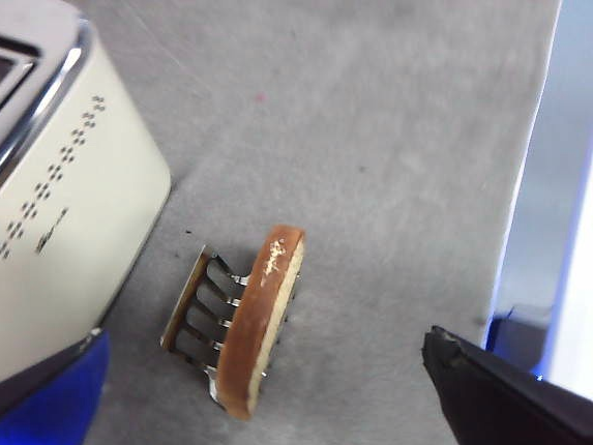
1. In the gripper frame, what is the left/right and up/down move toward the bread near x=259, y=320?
Go 0.5 centimeters left and 5.0 centimeters down.
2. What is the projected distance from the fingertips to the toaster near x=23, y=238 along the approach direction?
Something like 14.5 centimeters.
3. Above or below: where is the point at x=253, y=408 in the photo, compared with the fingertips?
The point at x=253, y=408 appears below the fingertips in the photo.
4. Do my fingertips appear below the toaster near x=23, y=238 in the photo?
Yes.
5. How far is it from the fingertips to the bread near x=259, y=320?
Around 11.4 centimeters, I'd say.
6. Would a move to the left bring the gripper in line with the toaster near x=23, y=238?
Yes.
